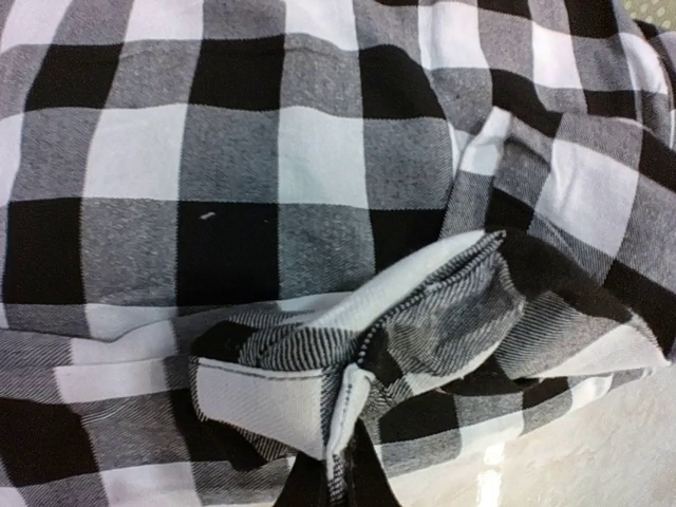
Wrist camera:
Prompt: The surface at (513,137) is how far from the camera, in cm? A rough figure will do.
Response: 16

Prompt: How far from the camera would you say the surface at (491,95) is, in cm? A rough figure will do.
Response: 16

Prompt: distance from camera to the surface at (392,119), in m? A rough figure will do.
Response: 0.15

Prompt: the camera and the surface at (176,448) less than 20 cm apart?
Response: Yes.

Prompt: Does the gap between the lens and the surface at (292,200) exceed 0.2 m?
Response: No.

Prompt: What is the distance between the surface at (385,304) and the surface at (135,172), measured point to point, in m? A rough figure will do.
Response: 0.10

